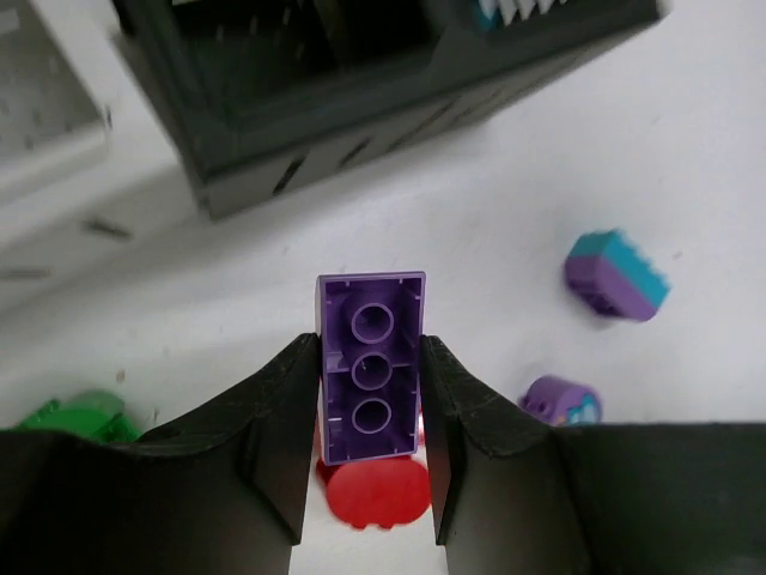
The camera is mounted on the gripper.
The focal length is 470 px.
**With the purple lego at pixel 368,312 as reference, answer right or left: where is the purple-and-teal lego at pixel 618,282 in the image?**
right

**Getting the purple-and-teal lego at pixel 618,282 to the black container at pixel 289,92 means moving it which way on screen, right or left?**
left

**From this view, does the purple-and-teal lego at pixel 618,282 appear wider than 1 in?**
yes

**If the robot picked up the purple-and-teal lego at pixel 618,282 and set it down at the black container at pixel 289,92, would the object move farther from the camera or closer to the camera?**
closer

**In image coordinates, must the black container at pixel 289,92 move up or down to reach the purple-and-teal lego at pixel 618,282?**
down

